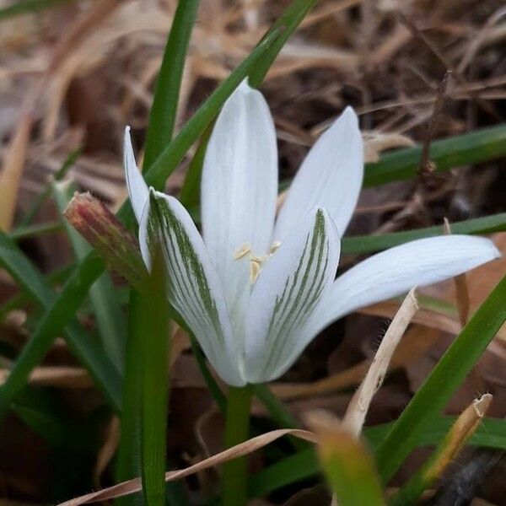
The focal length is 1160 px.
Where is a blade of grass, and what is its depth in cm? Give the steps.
Position in the image: (97, 290)
Endpoints: (58, 182), (122, 373)
Size in pixels = √((122 − 58)² + (373 − 182)²) = 201 px
Real size ≈ 1.7 cm
Depth = focal length × real size ÷ size in pixels = 1160 × 1.7 ÷ 201 = 9.8 cm
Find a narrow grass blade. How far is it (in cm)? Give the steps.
Position in the image: (164, 168)
Endpoints: (51, 317), (276, 31)
Size in pixels = √((276 − 51)² + (317 − 31)²) = 364 px
Real size ≈ 2.7 cm
Depth = focal length × real size ÷ size in pixels = 1160 × 2.7 ÷ 364 = 8.6 cm
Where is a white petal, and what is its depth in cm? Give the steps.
Position in the image: (239, 191)
Endpoints: (238, 325), (244, 81)
Size in pixels = √((244 − 238)² + (325 − 81)²) = 244 px
Real size ≈ 1.9 cm
Depth = focal length × real size ÷ size in pixels = 1160 × 1.9 ÷ 244 = 9.0 cm
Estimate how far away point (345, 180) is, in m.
0.089
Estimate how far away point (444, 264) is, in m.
0.077
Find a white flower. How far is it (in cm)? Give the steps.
Position in the image: (283, 256)
Endpoints: (139, 226), (496, 256)
Size in pixels = √((496 − 139)² + (256 − 226)²) = 358 px
Real size ≈ 2.5 cm
Depth = focal length × real size ÷ size in pixels = 1160 × 2.5 ÷ 358 = 8.1 cm
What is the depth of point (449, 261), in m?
0.077
